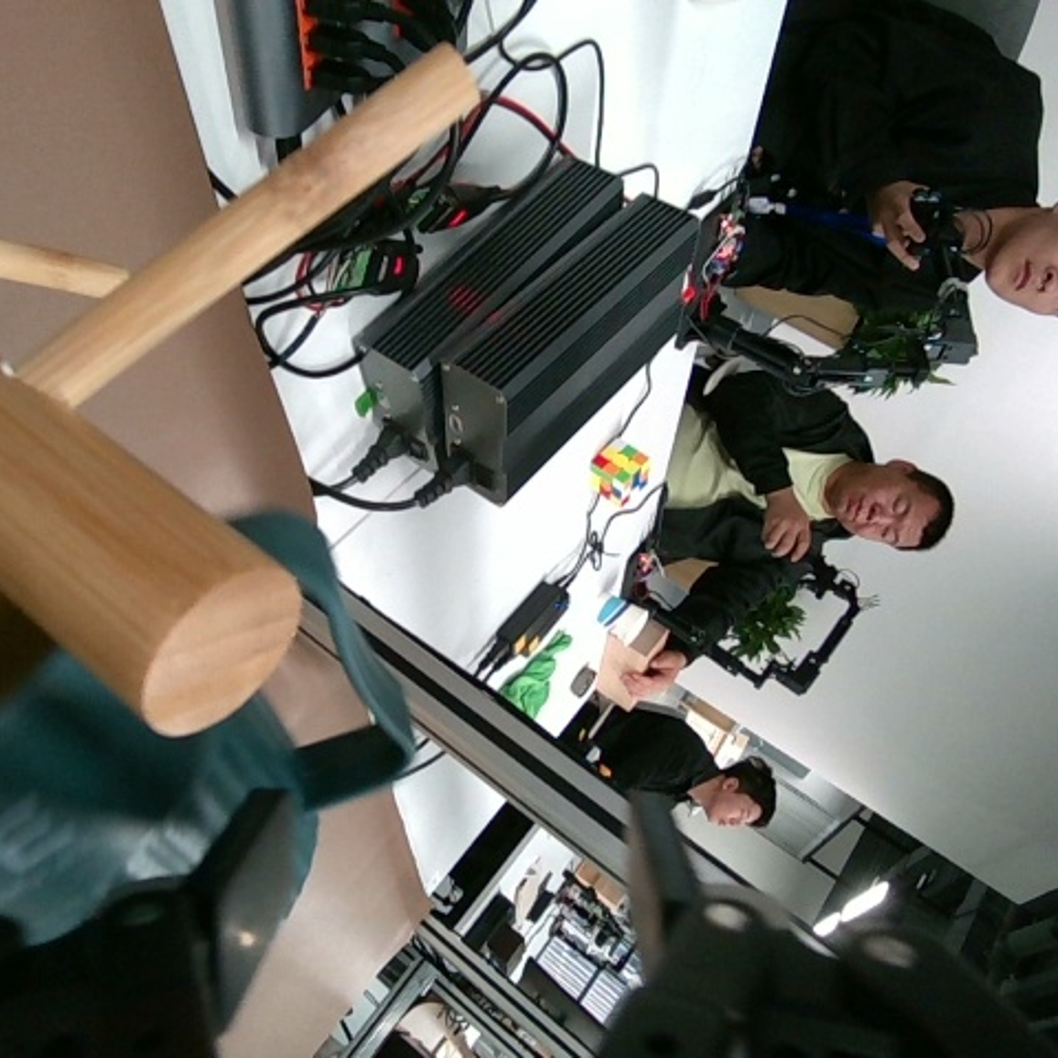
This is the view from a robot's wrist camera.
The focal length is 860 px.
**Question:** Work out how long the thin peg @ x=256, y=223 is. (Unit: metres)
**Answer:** The longest visible dimension of the thin peg @ x=256, y=223 is 0.077 metres.

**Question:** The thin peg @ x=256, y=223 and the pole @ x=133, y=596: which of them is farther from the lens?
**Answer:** Between the thin peg @ x=256, y=223 and the pole @ x=133, y=596, the more distant from the lens is the thin peg.

